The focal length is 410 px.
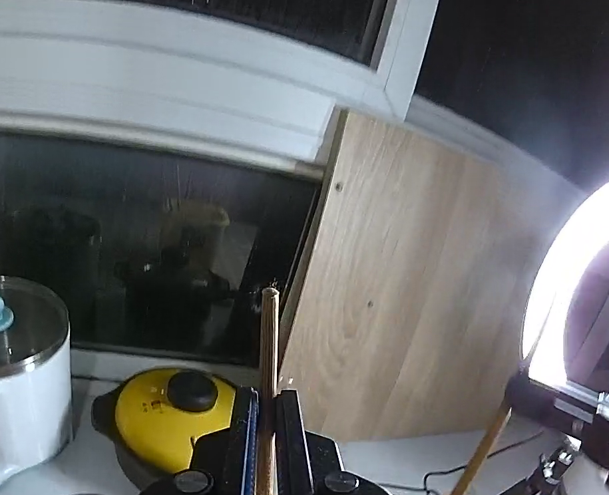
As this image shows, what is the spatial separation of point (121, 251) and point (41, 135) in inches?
6.92

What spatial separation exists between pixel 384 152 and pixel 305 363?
0.263 metres

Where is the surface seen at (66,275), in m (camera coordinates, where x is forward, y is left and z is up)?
(0.454, 0.297, -0.028)

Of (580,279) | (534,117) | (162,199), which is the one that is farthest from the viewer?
(534,117)

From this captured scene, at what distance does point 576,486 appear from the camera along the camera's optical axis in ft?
1.558

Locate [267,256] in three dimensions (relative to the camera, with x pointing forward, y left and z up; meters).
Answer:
(0.539, 0.048, -0.012)

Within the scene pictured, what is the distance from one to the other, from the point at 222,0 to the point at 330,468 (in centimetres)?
45.8

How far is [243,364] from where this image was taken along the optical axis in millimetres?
588

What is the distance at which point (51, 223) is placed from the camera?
0.425 meters

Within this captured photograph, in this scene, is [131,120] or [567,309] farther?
[131,120]

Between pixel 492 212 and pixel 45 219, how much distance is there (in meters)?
0.572

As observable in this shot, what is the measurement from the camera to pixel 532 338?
0.291m

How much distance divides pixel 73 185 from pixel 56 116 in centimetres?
10.5

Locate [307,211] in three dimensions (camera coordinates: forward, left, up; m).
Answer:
(0.531, -0.004, 0.046)

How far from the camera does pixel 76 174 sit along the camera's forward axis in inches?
16.38

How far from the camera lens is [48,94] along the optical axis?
1.070 feet

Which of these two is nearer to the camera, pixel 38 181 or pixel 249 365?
pixel 38 181

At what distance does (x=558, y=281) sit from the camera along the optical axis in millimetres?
281

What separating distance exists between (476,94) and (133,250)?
1.706 feet

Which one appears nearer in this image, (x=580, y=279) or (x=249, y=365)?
(x=580, y=279)

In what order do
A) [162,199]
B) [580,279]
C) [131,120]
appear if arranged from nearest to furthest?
[580,279]
[131,120]
[162,199]

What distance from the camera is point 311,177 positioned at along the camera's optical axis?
0.467m

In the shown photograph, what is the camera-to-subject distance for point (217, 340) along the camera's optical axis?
1.840 feet
